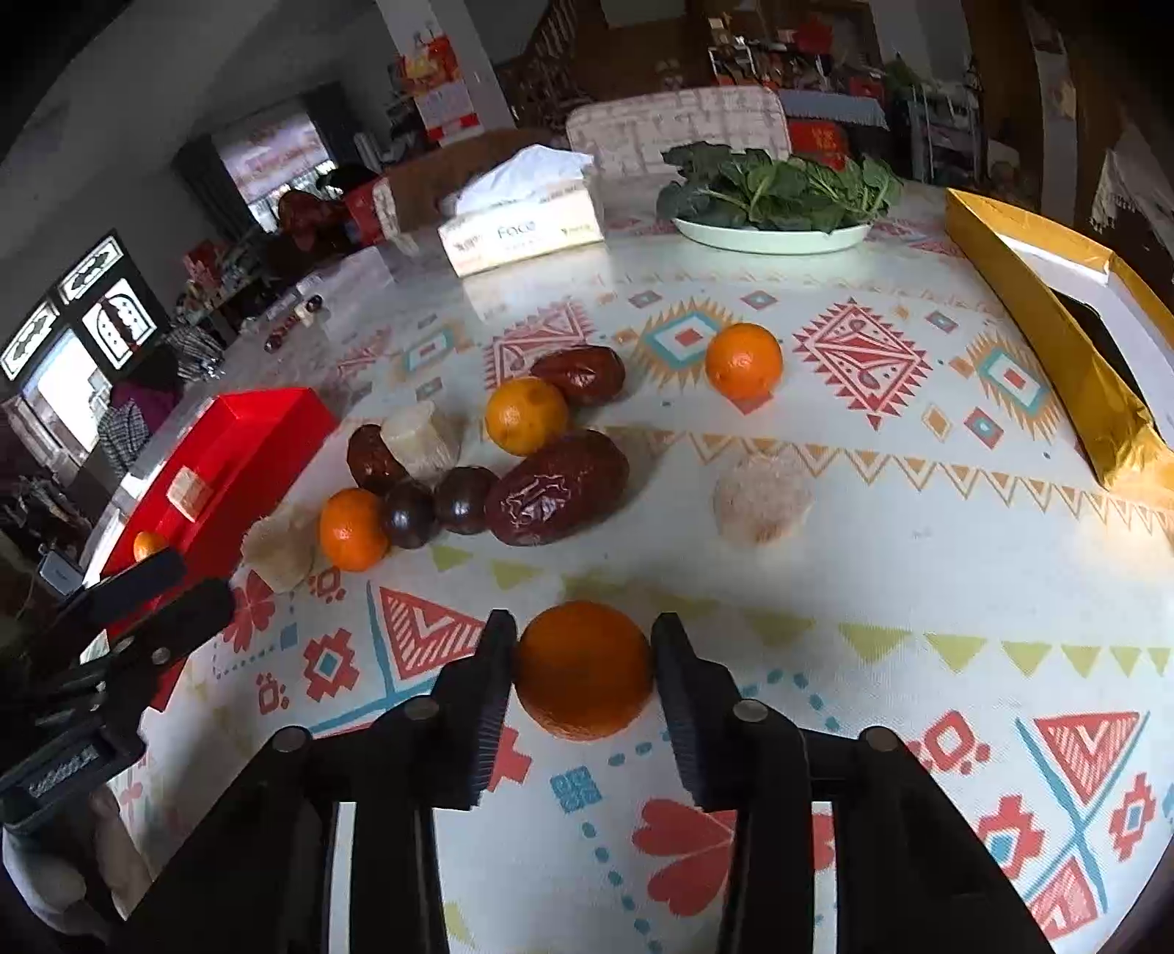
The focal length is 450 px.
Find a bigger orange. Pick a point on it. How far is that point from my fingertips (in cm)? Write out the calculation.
Where the fingertips would meet: at (583, 630), depth ≈ 12.9 cm
Bigger orange: at (585, 660), depth ≈ 10.1 cm
Ahead = object depth − fingertip depth = 10.1 − 12.9 = -2.8 cm
Right of the fingertips ≈ 0.0 cm
Down from the fingertips ≈ -0.1 cm
Straight-line distance = √(ahead² + right² + down²) = √((-2.8)² + 0.0² + (-0.1)²) = 2.8 cm
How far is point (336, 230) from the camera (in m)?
2.772
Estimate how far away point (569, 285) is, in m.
0.297
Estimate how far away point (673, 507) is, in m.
0.158
